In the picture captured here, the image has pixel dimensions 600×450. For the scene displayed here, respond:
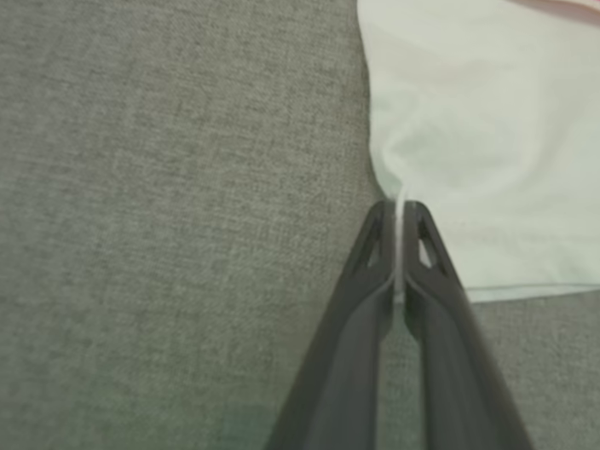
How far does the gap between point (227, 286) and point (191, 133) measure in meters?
0.039

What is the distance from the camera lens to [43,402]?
93 millimetres

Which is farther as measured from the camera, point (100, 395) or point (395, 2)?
point (395, 2)

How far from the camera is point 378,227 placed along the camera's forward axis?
9.2 cm

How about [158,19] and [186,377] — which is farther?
[158,19]

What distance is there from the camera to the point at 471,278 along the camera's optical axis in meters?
0.102

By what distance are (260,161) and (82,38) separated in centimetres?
5.6

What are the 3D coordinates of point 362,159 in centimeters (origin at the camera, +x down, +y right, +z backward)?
(-1.7, 1.6, -10.7)

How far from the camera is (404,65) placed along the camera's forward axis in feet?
0.375

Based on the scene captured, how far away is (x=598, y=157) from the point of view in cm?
10.8

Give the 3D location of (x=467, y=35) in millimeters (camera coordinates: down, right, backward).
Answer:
(-60, 52, -119)

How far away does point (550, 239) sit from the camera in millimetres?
104

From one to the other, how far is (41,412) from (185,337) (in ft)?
0.096

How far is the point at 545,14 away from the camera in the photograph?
0.118m

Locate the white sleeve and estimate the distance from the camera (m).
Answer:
(565, 154), 0.108 m

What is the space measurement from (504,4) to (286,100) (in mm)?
79

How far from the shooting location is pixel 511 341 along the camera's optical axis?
9.7 cm
